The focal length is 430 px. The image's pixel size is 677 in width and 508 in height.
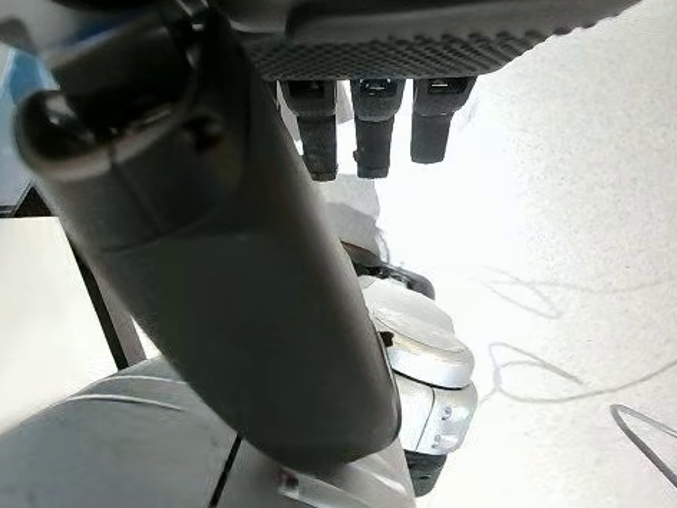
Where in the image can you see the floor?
(630, 185)

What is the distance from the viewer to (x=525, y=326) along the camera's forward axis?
2.201 ft

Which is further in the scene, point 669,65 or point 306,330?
point 669,65

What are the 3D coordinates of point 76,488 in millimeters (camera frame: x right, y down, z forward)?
(-50, 45, 82)

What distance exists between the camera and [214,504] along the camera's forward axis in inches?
3.44

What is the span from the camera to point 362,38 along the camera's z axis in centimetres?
6.5

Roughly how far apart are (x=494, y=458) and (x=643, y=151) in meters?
0.521

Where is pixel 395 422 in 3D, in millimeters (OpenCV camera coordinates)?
(16, 47, 121)

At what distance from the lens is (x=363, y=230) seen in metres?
0.691

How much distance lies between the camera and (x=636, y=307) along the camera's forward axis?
0.649 meters

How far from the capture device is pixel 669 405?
2.145ft

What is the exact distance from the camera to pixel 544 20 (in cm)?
6.1

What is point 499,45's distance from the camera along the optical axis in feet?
0.229

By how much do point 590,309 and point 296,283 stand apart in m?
0.709

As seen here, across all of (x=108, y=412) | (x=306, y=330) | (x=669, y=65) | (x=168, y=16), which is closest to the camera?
(x=168, y=16)

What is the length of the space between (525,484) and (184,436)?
2.488 ft

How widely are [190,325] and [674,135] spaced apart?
2.554ft

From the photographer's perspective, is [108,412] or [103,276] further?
[108,412]
